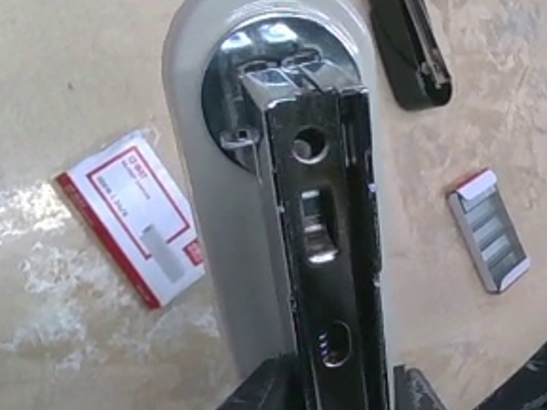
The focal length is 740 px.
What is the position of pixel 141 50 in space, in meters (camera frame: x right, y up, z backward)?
(-0.059, 0.070, -0.356)

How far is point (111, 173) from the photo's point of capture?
32.4 centimetres

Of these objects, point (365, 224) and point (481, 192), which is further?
point (481, 192)

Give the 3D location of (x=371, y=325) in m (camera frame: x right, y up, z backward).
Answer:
(0.017, -0.021, -0.126)

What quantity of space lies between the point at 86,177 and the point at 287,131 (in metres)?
0.218

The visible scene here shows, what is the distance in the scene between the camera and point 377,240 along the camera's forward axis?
120 millimetres

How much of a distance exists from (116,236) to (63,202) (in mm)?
26

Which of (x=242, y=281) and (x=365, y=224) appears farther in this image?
(x=242, y=281)

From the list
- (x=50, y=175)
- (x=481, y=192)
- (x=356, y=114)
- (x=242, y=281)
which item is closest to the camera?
(x=356, y=114)

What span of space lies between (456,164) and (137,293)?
22.8 centimetres

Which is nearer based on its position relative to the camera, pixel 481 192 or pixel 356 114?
pixel 356 114

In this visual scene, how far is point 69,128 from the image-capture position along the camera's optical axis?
1.079 ft

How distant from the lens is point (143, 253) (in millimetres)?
324

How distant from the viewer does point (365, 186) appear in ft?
0.387

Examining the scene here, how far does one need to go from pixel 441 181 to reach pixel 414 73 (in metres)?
0.071

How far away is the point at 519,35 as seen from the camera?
526 millimetres

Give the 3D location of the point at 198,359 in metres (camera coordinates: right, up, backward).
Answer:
(-0.033, -0.070, -0.339)

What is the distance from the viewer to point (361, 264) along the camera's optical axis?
0.122 meters

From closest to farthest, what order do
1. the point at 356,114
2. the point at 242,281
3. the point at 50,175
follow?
1. the point at 356,114
2. the point at 242,281
3. the point at 50,175

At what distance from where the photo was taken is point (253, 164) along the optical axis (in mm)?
127

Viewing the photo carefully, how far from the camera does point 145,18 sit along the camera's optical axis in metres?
0.359

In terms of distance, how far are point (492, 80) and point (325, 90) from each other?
1.362 ft
